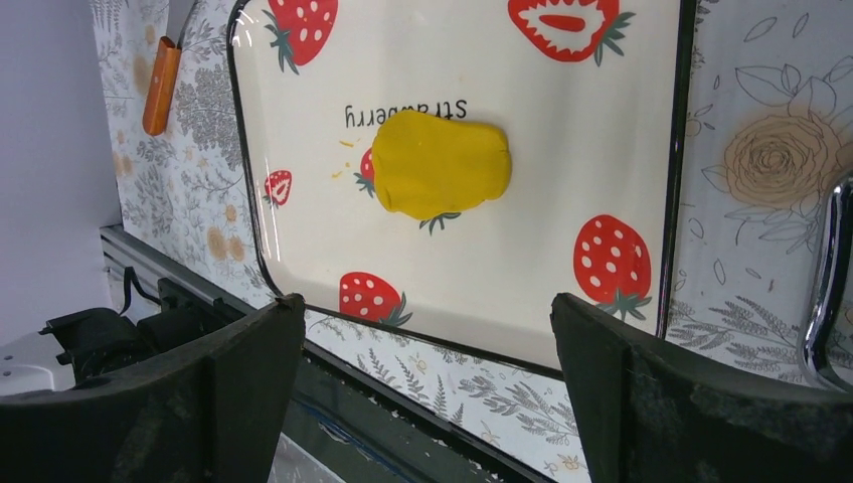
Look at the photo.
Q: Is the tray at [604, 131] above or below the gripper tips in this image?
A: above
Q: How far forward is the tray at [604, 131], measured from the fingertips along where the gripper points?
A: roughly 11.3 cm
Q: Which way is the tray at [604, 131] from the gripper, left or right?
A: right
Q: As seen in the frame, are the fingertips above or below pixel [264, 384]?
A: above
